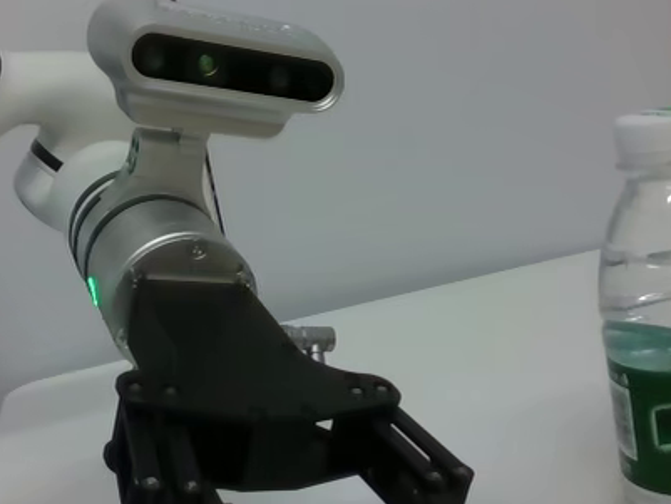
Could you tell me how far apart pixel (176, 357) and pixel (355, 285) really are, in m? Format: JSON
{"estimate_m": 0.543}
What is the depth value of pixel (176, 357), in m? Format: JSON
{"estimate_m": 0.317}
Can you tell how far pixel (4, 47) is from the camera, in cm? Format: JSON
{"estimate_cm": 76.3}
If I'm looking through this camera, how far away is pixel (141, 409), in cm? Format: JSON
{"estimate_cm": 29.3}
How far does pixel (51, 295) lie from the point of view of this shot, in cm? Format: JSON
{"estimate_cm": 80.5}
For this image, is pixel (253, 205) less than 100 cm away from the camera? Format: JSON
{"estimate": true}
